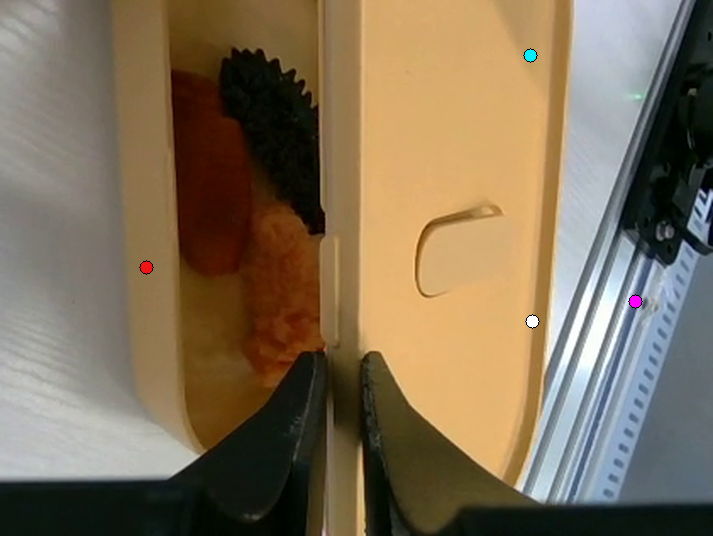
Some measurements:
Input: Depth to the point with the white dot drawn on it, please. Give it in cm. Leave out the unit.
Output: 21.2
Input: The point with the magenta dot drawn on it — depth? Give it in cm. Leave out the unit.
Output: 45.1
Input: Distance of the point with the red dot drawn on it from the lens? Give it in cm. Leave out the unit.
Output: 19.2
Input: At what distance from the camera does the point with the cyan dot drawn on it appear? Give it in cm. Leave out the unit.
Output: 18.2
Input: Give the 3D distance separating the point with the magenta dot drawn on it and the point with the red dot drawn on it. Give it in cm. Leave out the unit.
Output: 36.0
